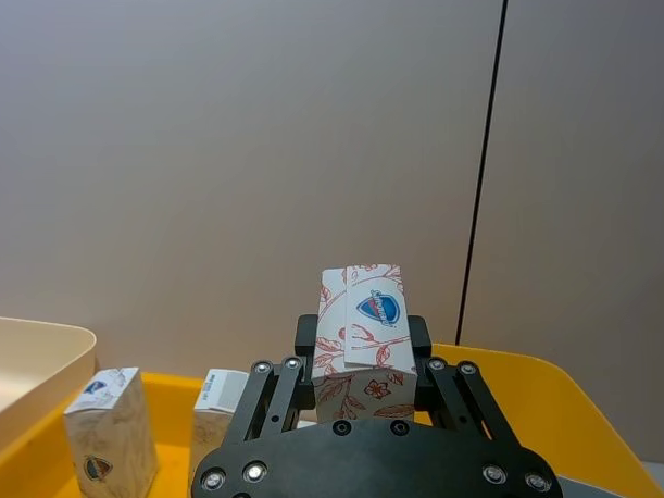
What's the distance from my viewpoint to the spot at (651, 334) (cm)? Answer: Depth: 42.5 cm.
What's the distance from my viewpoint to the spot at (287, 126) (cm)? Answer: Depth: 41.9 cm.
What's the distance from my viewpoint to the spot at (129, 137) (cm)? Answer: Depth: 43.8 cm.
